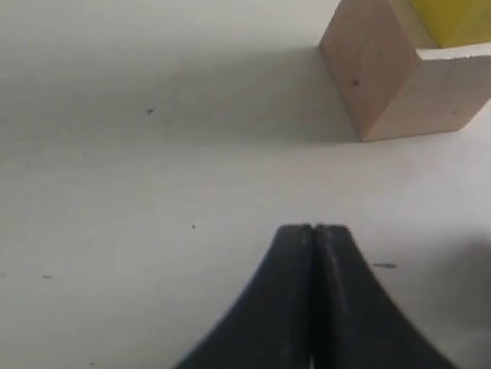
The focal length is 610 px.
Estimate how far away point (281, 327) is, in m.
0.080
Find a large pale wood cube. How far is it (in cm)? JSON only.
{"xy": [405, 85], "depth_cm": 33.0}
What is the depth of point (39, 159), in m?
0.298
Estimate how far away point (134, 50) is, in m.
0.355
